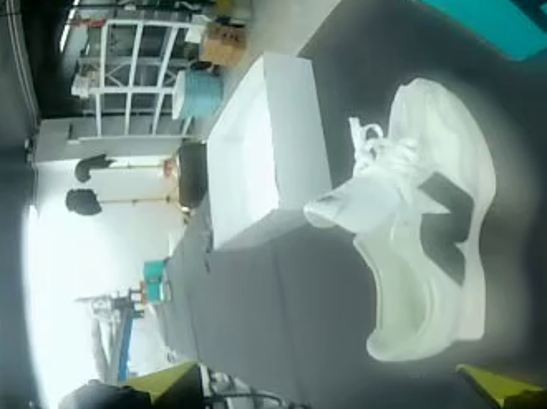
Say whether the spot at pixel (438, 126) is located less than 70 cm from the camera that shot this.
yes
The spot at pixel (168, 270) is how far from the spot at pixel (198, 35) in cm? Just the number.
226
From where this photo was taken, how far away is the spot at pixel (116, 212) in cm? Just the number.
447
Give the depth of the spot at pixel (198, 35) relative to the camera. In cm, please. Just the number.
318
